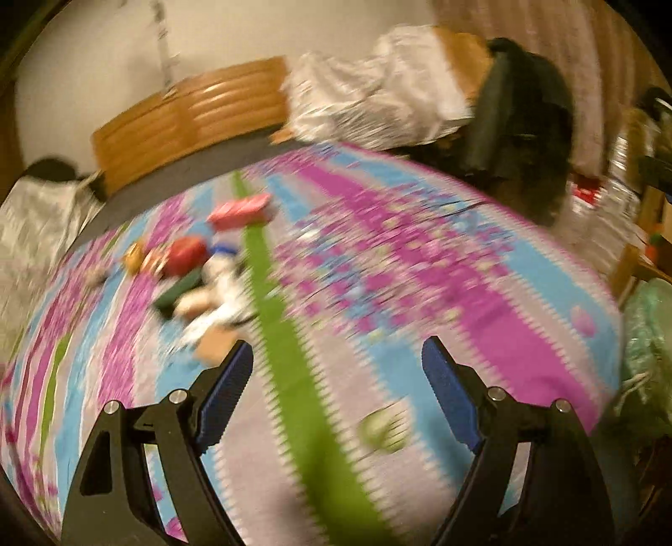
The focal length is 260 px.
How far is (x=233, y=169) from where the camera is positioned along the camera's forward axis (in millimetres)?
849

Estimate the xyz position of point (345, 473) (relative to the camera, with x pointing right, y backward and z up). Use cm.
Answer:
(0.5, -14.8, -14.3)

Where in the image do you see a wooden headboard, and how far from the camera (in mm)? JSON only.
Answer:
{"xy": [189, 122], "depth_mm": 1282}

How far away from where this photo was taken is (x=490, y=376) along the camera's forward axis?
18.4cm

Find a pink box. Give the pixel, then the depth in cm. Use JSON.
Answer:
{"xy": [239, 209], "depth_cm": 45.9}

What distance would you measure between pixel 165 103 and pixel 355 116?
133.0 cm

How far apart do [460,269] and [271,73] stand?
183.4 cm

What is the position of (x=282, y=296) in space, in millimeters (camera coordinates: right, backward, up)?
(-67, -302, -23)

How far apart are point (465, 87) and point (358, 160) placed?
98.9cm

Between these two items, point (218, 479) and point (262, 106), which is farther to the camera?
point (262, 106)

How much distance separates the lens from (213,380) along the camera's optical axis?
3.10 inches

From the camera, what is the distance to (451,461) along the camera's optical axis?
0.140m

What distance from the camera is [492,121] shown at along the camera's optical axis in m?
0.836

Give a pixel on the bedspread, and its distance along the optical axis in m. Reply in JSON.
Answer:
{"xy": [420, 273], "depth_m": 0.295}

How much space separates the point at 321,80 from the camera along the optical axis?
1115 millimetres

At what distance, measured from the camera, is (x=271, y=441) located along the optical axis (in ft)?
0.572

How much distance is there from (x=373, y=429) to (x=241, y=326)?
180 millimetres

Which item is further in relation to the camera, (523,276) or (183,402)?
(523,276)

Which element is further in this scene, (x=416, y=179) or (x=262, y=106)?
(x=262, y=106)

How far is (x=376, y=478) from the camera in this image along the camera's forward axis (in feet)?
0.465
